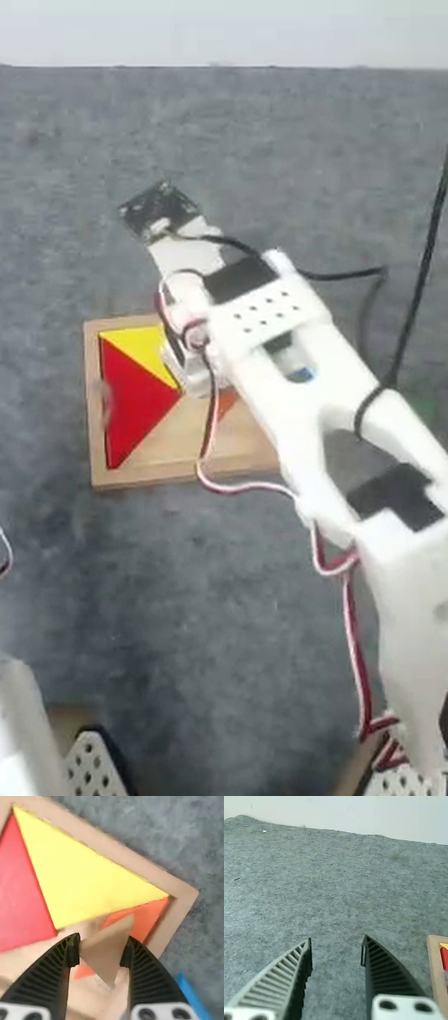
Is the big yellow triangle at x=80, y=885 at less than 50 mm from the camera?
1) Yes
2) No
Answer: 2) No
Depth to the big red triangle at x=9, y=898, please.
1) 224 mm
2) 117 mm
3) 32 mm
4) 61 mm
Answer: 2) 117 mm
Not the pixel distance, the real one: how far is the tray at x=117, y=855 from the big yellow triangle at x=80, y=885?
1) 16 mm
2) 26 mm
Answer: 2) 26 mm
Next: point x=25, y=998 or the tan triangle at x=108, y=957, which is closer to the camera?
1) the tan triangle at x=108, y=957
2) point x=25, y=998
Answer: 2) point x=25, y=998
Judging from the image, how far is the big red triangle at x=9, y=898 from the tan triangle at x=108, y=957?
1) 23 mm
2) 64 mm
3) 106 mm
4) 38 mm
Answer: 2) 64 mm
